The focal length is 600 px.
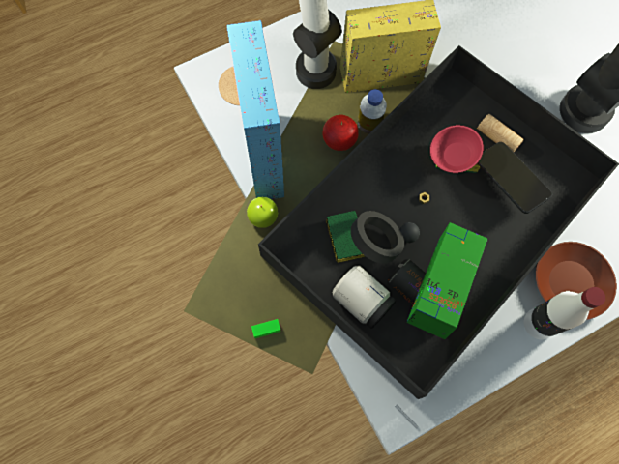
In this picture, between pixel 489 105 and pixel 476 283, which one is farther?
pixel 489 105

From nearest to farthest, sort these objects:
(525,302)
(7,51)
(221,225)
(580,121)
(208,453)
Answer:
(525,302)
(580,121)
(208,453)
(221,225)
(7,51)

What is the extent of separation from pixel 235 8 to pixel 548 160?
1.61 meters

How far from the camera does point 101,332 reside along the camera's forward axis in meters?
2.00

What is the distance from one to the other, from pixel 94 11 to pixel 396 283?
6.334 ft

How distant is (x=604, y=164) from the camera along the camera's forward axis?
47.34 inches

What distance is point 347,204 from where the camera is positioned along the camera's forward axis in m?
1.22

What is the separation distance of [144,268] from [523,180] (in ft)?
4.43

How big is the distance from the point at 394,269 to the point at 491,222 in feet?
0.73

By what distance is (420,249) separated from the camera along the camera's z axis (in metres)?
1.19

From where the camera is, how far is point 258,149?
3.306ft

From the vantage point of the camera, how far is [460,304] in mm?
1015

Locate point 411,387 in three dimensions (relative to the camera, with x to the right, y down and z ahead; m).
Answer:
(0.179, 0.272, 1.056)

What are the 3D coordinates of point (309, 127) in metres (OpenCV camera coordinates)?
(0.001, -0.222, 1.277)

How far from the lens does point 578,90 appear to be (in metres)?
1.28

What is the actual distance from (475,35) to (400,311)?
2.177ft

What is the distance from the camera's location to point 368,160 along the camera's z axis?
1.25m

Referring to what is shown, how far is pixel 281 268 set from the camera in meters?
1.11

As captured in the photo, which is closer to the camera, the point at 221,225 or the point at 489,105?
the point at 489,105

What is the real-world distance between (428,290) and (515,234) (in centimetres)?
29.0

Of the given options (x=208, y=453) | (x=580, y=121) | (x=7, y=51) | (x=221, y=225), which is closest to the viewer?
(x=580, y=121)

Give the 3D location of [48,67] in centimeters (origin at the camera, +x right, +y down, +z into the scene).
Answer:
(-100.9, -63.8, 233.5)

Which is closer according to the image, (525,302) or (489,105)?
(525,302)
